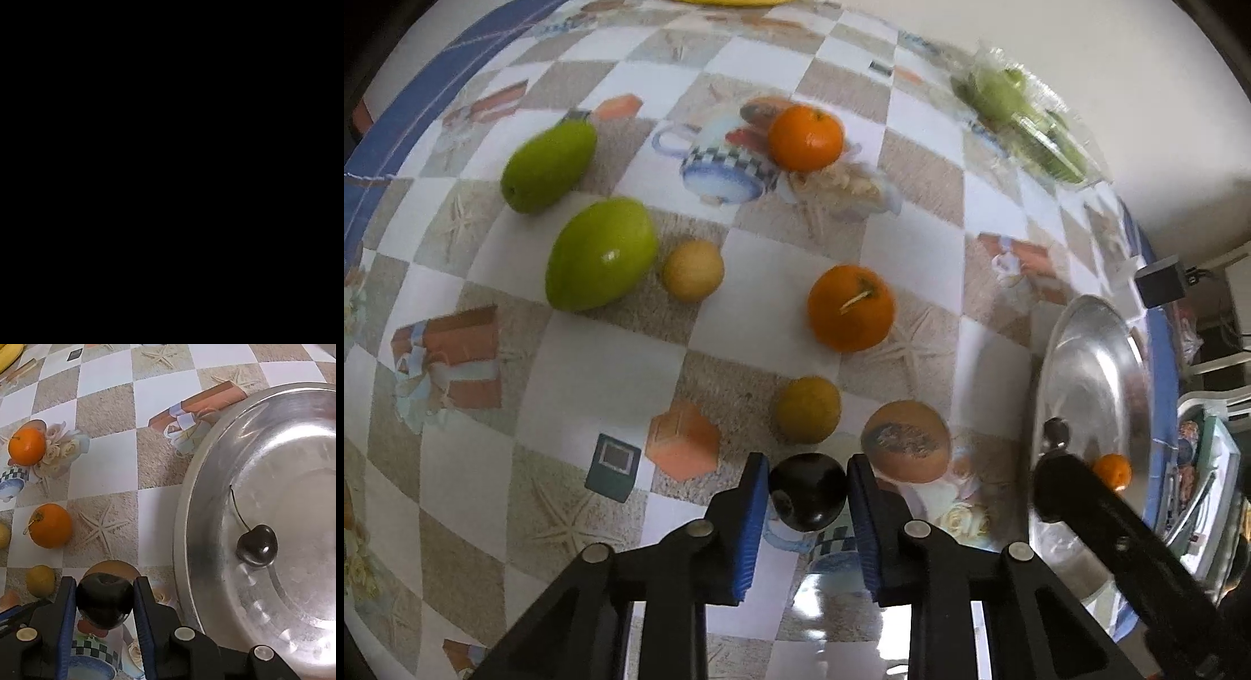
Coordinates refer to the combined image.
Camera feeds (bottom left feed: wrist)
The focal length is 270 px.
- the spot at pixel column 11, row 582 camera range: 20.7 cm
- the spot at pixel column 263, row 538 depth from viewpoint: 16.0 cm
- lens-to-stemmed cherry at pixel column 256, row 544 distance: 16.0 cm
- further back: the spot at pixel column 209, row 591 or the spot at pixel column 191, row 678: the spot at pixel column 209, row 591
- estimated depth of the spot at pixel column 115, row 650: 17.0 cm
